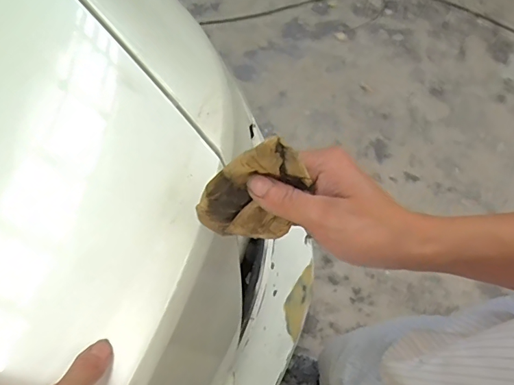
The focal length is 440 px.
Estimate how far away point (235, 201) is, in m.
0.318
